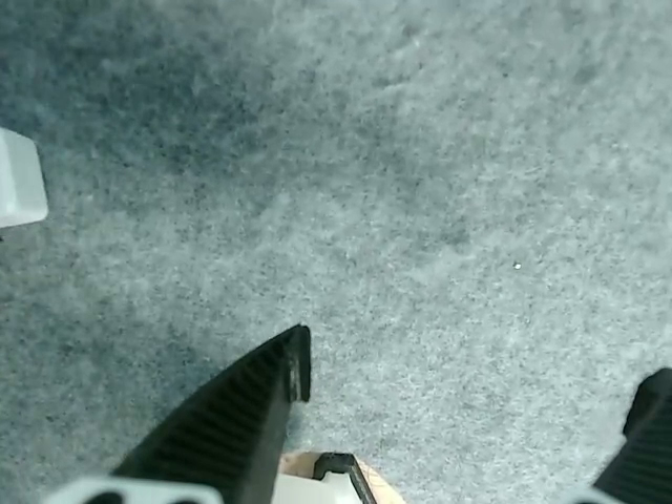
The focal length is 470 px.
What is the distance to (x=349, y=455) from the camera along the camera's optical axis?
202 mm

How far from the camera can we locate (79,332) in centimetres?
18.3

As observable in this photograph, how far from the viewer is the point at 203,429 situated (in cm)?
9.0

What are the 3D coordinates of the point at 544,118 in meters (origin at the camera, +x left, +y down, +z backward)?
(-0.069, -0.047, -0.167)

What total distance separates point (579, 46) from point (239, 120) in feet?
0.389

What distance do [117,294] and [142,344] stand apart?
0.87 inches

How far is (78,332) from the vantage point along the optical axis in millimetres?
183

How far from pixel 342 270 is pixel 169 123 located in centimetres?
8.0

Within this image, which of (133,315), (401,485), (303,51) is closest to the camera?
(303,51)

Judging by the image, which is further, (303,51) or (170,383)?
(170,383)

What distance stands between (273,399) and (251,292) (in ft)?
0.274

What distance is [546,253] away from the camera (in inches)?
7.13

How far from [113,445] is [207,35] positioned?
16.4cm

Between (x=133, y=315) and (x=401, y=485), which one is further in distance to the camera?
(x=401, y=485)

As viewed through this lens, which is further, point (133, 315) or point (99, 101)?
point (133, 315)

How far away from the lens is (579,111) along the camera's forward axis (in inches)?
6.60

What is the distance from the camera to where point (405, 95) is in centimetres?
16.3

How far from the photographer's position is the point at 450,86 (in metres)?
0.163

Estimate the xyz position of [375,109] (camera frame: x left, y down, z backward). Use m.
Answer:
(-0.009, -0.049, -0.164)

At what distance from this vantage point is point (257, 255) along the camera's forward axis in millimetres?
177

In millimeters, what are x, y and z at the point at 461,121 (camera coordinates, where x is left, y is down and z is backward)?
(-39, -46, -166)

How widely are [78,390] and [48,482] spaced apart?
0.048 metres

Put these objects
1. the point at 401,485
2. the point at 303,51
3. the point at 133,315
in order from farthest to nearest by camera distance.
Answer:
the point at 401,485 > the point at 133,315 > the point at 303,51
